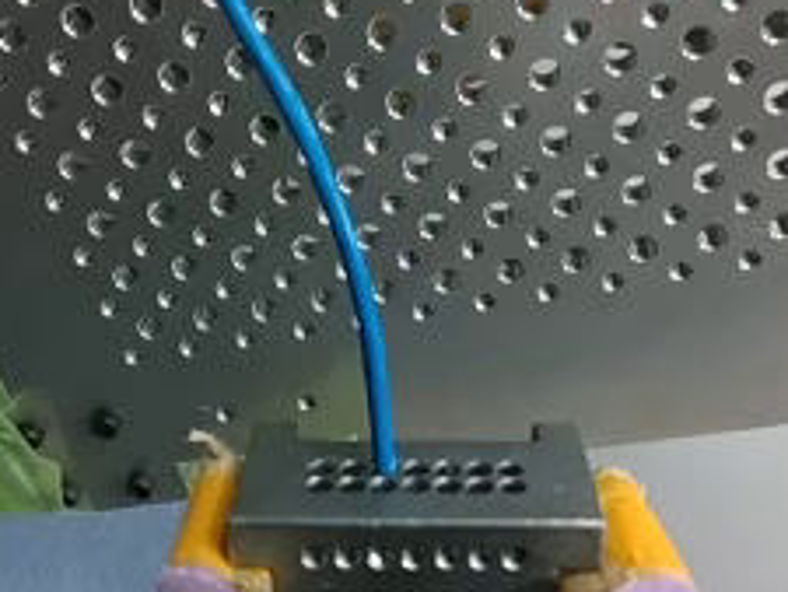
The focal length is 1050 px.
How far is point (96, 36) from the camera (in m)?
0.285
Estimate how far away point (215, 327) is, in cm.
34.2
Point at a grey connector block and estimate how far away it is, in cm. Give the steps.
Pixel: (411, 502)
Opposite edges: (232, 516), (600, 516)
Size in the image = 600 − 232 = 368 px
Real size ≈ 3.9 cm
Distance = focal length × real size / size in the image = 1050 × 3.9 / 368 = 11.1 cm
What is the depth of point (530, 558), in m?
0.113
